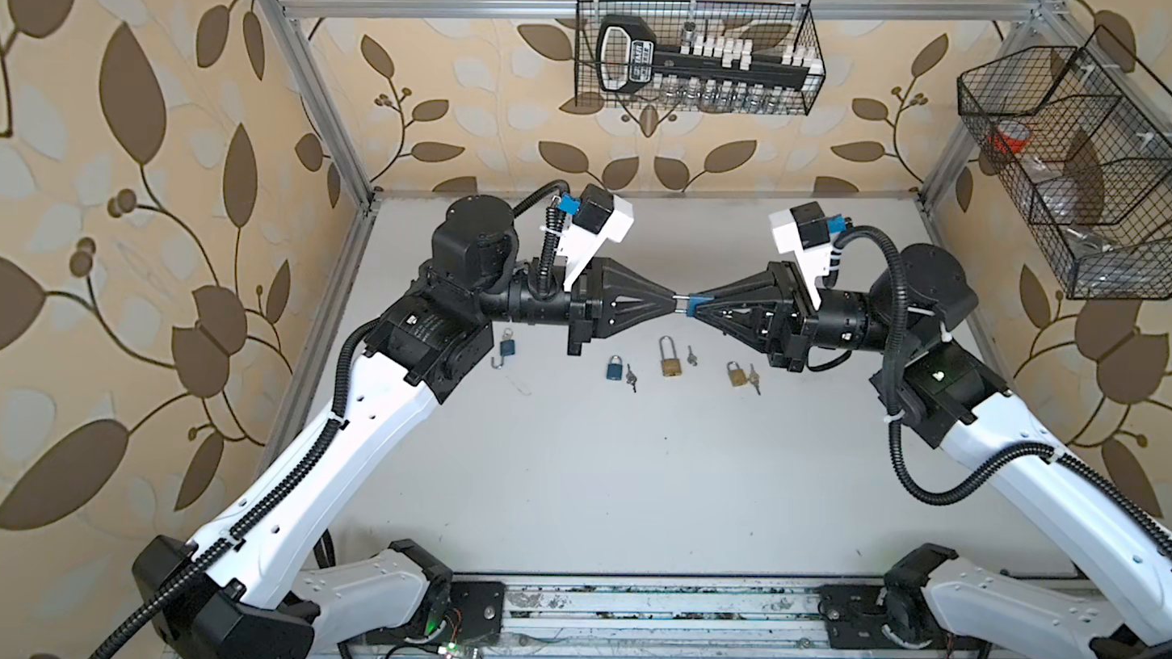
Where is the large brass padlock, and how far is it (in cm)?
(671, 366), 97.5 cm
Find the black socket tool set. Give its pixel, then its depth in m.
(705, 69), 0.847 m
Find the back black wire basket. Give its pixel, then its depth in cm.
(682, 44), 83.3 cm
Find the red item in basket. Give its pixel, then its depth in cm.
(1012, 136), 89.5 cm
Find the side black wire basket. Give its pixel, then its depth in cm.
(1087, 151), 81.8 cm
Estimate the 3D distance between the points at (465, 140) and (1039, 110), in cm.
97.5
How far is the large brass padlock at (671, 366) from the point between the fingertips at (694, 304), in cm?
42.2
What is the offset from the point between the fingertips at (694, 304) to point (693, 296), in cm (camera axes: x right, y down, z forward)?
-0.1, -0.8, -0.4
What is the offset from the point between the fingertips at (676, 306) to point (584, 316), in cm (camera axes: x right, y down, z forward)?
-8.6, 0.4, -5.4
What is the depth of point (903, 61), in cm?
103.2
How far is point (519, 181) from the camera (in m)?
1.245
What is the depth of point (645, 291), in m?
0.552
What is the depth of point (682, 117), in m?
1.126
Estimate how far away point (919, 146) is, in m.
1.169
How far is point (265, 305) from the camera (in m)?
0.946
